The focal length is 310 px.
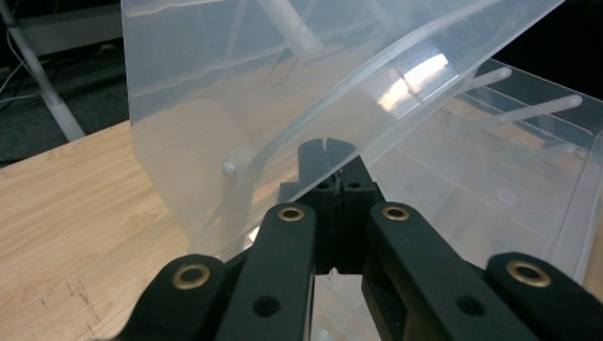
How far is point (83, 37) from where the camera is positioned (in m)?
1.406

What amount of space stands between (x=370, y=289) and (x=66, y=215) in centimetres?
37.4

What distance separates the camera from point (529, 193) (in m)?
0.409

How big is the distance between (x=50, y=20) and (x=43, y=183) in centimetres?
136.8

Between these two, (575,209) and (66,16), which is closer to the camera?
(575,209)

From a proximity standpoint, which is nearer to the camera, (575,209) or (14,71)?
(575,209)

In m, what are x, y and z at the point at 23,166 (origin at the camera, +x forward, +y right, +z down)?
(0.374, -0.340, -0.005)

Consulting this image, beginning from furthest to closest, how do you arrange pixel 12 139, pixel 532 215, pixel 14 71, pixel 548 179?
pixel 14 71, pixel 12 139, pixel 548 179, pixel 532 215

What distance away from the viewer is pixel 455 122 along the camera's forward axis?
49.1 centimetres

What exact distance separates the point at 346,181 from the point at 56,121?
1.709 metres

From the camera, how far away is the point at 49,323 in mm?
260

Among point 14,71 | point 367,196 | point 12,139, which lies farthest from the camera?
point 14,71

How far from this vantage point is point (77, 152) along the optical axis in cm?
39.9

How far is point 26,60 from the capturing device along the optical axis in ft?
4.143

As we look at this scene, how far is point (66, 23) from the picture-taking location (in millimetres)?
1327

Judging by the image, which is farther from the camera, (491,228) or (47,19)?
(47,19)

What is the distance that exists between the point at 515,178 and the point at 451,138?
0.328 feet

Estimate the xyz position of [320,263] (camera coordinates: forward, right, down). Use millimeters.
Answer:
(92, 6, 28)

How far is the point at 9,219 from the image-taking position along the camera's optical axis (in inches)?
12.73

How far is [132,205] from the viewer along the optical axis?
0.351m

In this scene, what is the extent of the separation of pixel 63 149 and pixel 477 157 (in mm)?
567

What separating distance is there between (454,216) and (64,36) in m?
1.701

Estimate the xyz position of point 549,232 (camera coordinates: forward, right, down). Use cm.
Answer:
(37.0, 30.0, 7.5)
